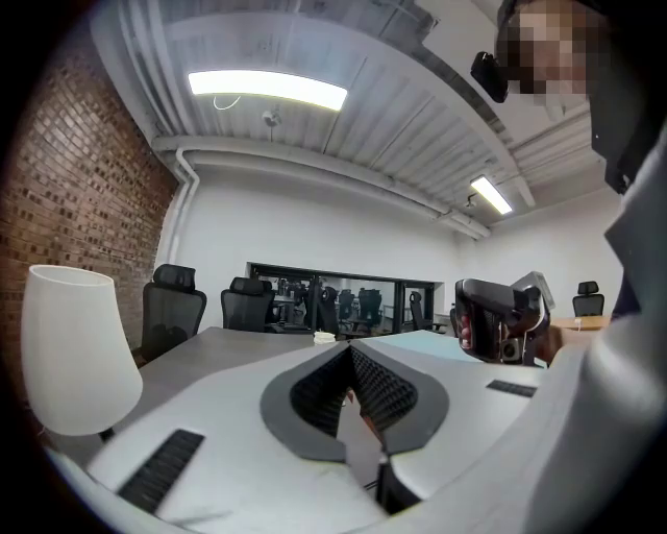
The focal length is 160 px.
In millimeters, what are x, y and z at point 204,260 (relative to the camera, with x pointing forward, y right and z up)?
(1521, -1701, 18)

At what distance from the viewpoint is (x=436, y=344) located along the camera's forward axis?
3.286 feet

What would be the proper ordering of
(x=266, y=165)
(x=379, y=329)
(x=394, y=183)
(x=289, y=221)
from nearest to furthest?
(x=266, y=165) → (x=394, y=183) → (x=289, y=221) → (x=379, y=329)

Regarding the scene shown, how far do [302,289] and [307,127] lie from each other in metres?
2.17

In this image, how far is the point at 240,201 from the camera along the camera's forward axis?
5.881 ft

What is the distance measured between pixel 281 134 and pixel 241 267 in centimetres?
176.1

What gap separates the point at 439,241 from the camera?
10.055 feet

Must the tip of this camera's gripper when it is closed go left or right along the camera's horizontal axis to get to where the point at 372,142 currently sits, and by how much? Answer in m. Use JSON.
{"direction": "right", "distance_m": 0.332}

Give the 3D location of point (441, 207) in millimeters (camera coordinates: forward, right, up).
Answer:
(2133, 1467, 841)

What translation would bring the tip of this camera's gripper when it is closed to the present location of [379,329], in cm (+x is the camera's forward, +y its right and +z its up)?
(255.7, 60.5, -116.2)

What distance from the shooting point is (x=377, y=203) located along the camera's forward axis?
259.0 cm

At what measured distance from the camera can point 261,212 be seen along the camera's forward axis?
188.0cm

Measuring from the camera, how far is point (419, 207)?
2212 mm

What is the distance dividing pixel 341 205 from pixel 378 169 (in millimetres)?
822

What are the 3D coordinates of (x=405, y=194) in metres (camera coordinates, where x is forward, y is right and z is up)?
(1.912, 0.792, 0.888)

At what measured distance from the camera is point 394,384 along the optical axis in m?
0.07

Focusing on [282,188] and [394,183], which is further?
[282,188]

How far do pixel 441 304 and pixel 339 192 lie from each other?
115.63 inches

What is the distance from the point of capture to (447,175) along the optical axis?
81.20 inches

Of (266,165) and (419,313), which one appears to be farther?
(419,313)

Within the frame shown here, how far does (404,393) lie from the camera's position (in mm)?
61

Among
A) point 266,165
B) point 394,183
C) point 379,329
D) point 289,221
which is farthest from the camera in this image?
point 379,329

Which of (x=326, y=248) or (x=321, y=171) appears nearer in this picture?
(x=321, y=171)

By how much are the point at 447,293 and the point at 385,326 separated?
1514 millimetres

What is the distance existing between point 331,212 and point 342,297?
1340 millimetres

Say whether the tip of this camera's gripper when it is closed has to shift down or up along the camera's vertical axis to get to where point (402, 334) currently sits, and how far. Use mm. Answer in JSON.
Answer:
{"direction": "down", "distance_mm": 618}

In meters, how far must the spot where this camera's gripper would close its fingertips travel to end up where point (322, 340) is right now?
0.56
